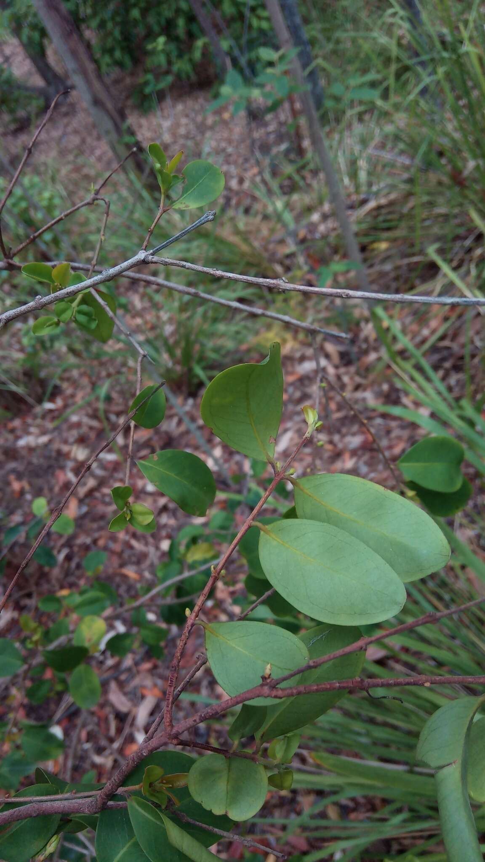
1. How far from the camera would you say the reddish-brown stem @ 211,585 is (cm)? No need to be exact. Tell me briefly.
Estimated at 23cm.
2. In three-dimensional space, how far apart are the surface at 369,591 and the reddish-brown stem @ 211,585 (cm)? No need to be exact. Tell me briefly.
Best guess: 6cm.
3. how far is the glossy green leaf @ 374,522 from the surface at 319,565 in real life
In cm, please. No need to be exact. Tell me briefly.
About 3cm apart.
